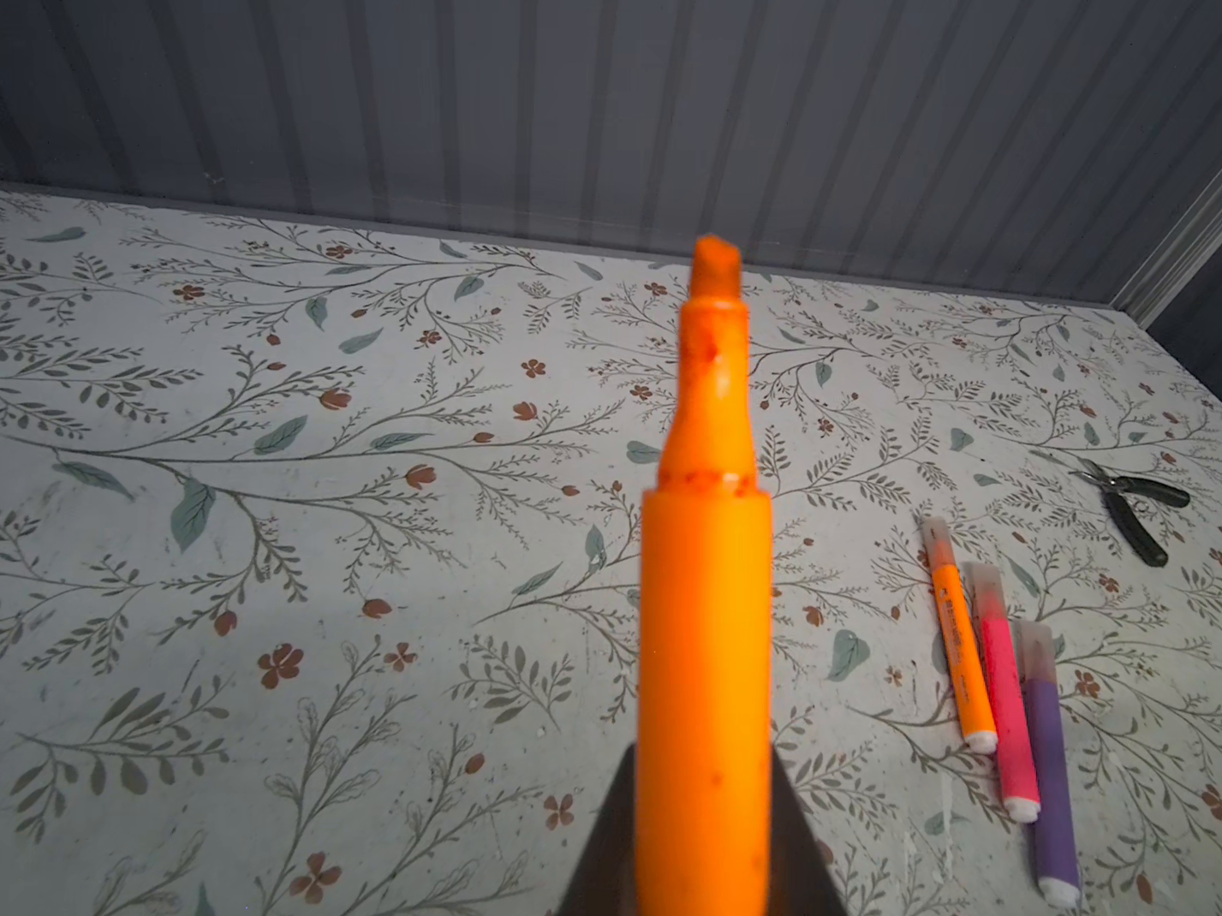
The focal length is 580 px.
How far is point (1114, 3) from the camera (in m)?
0.499
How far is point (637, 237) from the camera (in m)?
0.555
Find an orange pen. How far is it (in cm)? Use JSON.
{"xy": [704, 606], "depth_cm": 5.7}
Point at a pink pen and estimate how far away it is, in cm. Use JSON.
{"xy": [1017, 777], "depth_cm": 27.1}
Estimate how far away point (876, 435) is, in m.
0.437
